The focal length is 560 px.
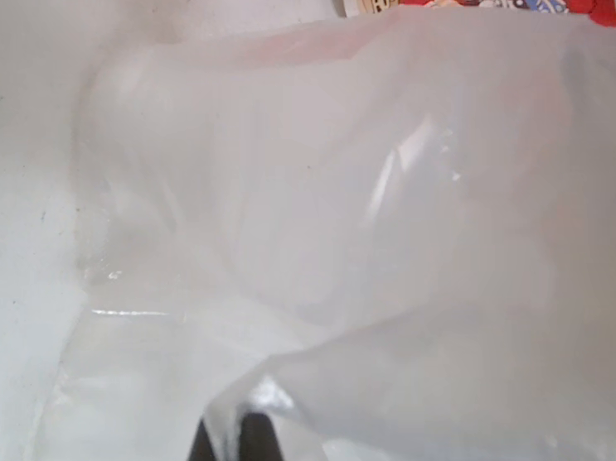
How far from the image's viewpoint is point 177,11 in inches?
10.43

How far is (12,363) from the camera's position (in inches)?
8.97

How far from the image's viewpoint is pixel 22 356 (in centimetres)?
23.1

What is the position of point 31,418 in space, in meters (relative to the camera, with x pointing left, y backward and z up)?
(0.119, -0.238, -0.074)

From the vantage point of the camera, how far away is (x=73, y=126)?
0.231 metres

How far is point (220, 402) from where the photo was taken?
0.099m

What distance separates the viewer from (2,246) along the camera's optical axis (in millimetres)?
216

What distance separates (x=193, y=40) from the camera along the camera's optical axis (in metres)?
0.275

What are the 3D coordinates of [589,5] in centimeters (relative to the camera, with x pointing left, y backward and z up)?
(-12.5, -25.7, 9.7)

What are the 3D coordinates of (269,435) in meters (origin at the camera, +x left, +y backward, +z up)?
(0.007, -0.093, -0.029)

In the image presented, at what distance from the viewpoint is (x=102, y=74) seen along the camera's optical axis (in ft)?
0.780

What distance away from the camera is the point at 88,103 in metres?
0.235
